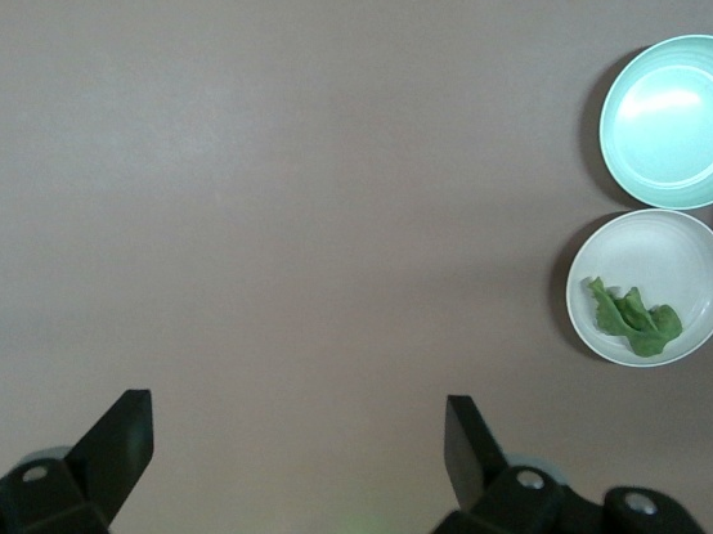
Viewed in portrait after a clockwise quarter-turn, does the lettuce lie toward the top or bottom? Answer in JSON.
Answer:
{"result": "bottom"}
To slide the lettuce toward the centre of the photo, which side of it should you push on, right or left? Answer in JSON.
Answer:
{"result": "right"}
